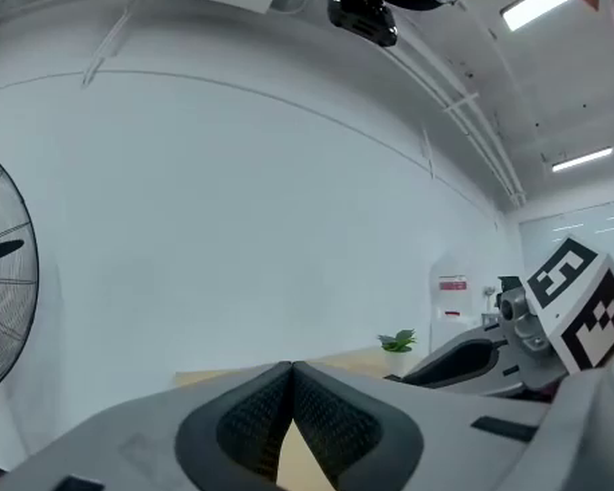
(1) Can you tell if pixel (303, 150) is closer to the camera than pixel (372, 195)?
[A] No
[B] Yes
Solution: [B] Yes
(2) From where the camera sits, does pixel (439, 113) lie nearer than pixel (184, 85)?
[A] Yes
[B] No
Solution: [B] No
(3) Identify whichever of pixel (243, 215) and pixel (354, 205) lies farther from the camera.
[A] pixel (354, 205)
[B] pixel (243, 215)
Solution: [A] pixel (354, 205)
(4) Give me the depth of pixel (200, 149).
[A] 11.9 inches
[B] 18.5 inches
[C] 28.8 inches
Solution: [C] 28.8 inches
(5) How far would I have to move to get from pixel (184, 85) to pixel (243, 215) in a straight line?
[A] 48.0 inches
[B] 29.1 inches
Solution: [B] 29.1 inches
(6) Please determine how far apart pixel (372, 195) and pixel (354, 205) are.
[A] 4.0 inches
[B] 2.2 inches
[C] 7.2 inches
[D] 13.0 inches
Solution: [C] 7.2 inches
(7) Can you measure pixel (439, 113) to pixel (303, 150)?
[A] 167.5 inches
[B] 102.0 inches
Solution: [B] 102.0 inches
